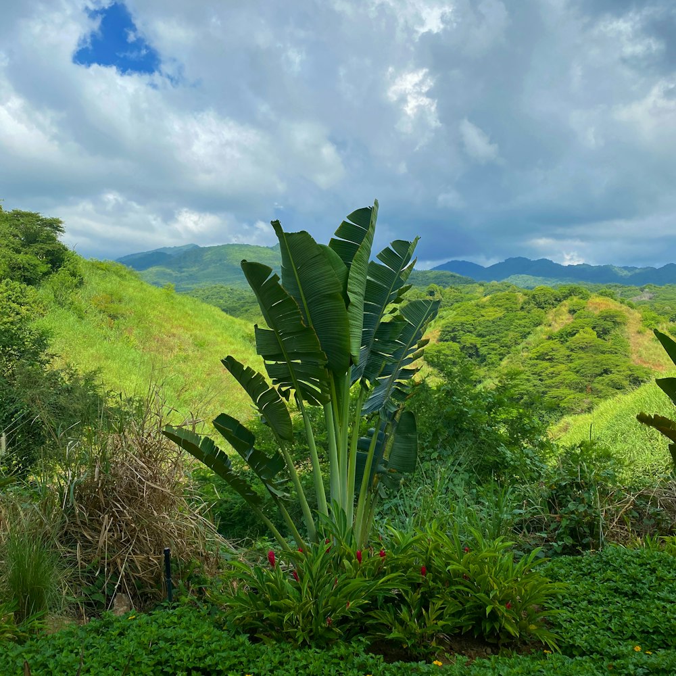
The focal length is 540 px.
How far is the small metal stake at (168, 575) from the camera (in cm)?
351.8
